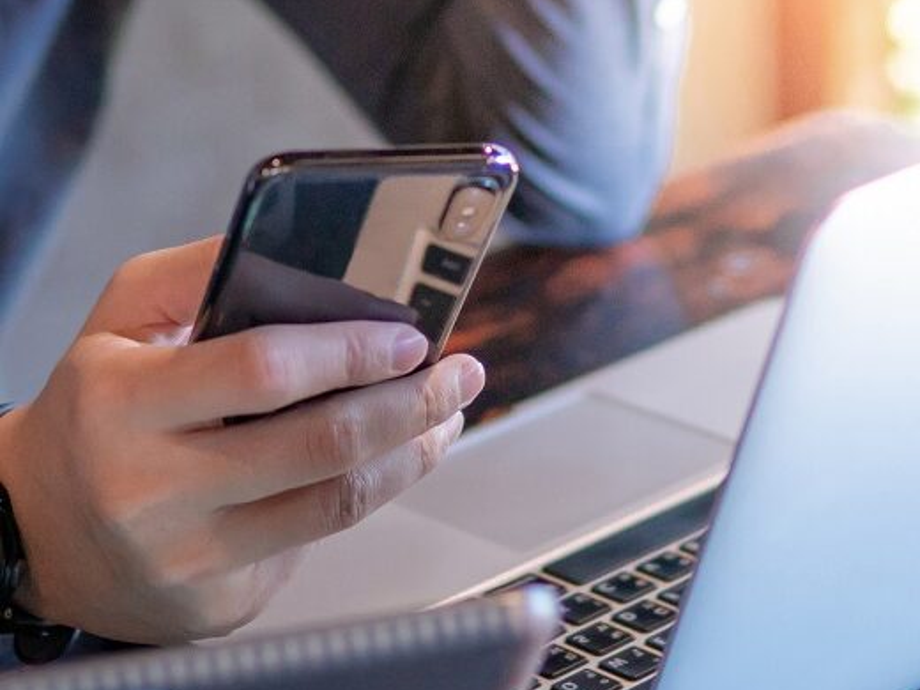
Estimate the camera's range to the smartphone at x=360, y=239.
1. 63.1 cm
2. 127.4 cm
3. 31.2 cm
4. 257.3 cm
1
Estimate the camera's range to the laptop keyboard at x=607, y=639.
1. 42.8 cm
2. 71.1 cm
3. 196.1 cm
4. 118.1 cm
2
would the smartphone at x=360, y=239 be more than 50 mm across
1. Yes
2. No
1
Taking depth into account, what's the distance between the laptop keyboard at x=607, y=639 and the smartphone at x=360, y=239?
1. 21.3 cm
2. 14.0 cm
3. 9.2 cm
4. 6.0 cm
2
